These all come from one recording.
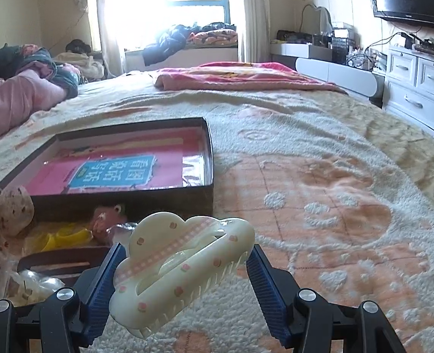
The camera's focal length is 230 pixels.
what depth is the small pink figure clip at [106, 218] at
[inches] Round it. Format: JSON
{"answer_in": 7}
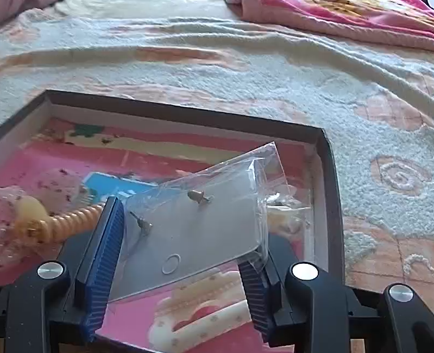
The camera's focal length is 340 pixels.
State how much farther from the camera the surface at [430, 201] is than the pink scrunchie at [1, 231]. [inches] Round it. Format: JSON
{"answer_in": 3}
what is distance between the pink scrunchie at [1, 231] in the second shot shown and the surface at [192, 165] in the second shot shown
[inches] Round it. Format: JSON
{"answer_in": 7}
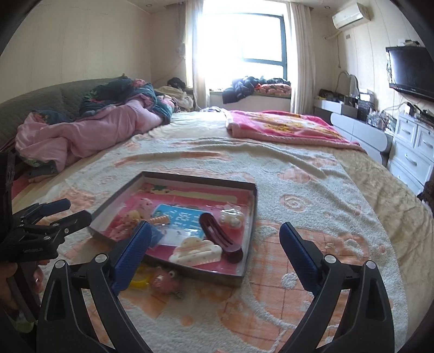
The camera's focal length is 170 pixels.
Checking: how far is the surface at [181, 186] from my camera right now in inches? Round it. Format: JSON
{"answer_in": 16}
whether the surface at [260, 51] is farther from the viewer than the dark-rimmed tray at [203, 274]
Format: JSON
{"answer": true}
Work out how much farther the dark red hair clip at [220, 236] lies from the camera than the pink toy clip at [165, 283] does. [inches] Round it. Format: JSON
{"answer_in": 4}
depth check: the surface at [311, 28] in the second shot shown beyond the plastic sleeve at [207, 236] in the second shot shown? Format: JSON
{"answer": true}
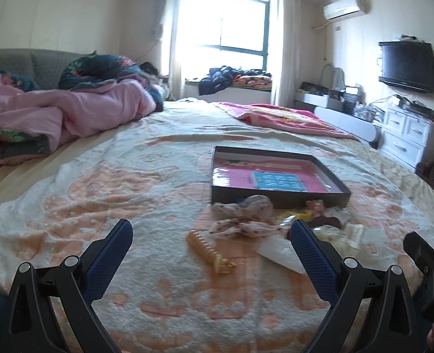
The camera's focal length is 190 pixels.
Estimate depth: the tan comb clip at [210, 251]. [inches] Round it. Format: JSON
{"answer_in": 9}
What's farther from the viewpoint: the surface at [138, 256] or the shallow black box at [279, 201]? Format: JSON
{"answer": "shallow black box at [279, 201]"}
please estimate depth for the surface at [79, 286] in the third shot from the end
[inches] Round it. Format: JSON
{"answer_in": 3}
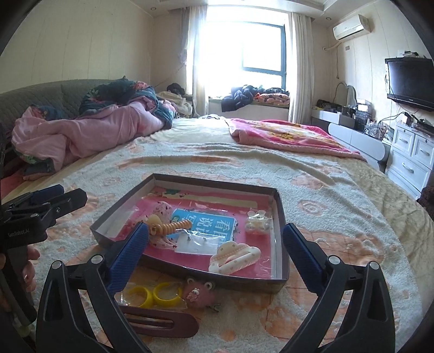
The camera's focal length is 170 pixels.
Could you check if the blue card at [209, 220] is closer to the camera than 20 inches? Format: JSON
{"answer": true}
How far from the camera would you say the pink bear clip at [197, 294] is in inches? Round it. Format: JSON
{"answer_in": 6}
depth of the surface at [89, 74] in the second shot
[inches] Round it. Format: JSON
{"answer_in": 18}
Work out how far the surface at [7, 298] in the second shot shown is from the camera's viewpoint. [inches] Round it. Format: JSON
{"answer_in": 3}
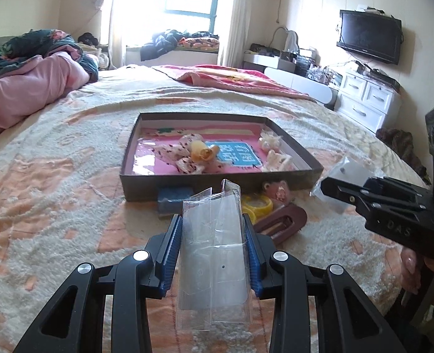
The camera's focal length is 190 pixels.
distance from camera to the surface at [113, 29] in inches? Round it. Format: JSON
{"answer_in": 65}
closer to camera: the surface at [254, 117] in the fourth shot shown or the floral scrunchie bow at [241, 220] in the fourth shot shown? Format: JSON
{"answer": "floral scrunchie bow at [241, 220] in the fourth shot shown"}
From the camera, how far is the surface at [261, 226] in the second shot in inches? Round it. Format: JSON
{"answer_in": 4}
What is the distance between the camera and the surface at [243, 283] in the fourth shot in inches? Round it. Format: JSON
{"answer_in": 8}
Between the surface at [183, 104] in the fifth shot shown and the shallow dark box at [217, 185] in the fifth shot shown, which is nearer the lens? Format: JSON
{"answer": "shallow dark box at [217, 185] in the fifth shot shown"}
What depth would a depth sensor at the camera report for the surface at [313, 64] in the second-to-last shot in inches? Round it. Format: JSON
{"answer_in": 79}
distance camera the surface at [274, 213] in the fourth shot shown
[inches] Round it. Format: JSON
{"answer_in": 13}
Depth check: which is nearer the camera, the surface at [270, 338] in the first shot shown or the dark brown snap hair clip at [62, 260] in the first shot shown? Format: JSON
{"answer": "surface at [270, 338] in the first shot shown"}
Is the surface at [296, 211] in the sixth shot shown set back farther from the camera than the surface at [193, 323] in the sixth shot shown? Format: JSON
{"answer": true}
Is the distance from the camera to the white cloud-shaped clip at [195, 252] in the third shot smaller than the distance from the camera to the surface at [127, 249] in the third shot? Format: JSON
{"answer": false}
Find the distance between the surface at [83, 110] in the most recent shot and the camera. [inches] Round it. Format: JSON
{"answer_in": 18}
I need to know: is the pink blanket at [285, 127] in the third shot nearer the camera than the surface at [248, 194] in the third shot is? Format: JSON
{"answer": false}
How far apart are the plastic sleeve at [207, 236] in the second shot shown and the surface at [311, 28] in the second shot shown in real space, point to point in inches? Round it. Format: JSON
{"answer_in": 26}
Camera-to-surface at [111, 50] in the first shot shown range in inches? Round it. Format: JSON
{"answer_in": 86}
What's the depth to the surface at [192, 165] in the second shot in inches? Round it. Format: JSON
{"answer_in": 12}
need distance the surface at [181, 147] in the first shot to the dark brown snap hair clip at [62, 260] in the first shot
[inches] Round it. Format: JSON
{"answer_in": 11}
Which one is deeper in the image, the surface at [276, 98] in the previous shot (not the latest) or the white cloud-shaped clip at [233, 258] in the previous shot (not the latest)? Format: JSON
{"answer": "surface at [276, 98] in the previous shot (not the latest)"}
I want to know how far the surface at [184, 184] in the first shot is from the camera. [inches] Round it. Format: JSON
{"answer_in": 11}
